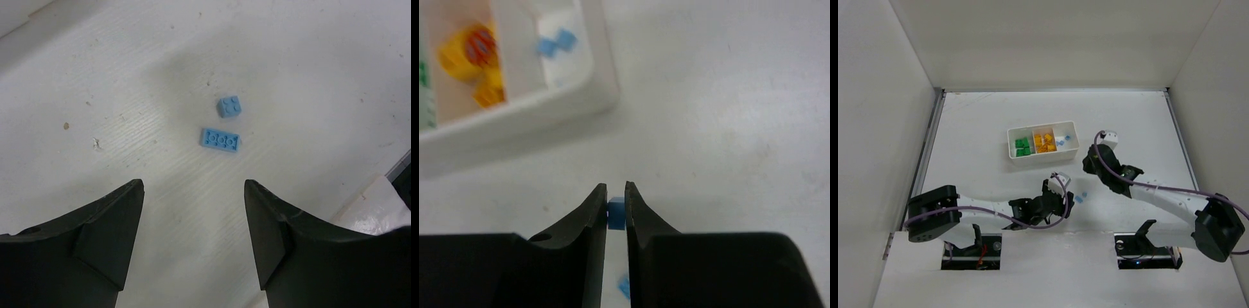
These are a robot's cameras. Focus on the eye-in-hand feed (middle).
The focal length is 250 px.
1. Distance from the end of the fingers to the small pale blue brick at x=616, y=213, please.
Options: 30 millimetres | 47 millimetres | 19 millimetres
19 millimetres
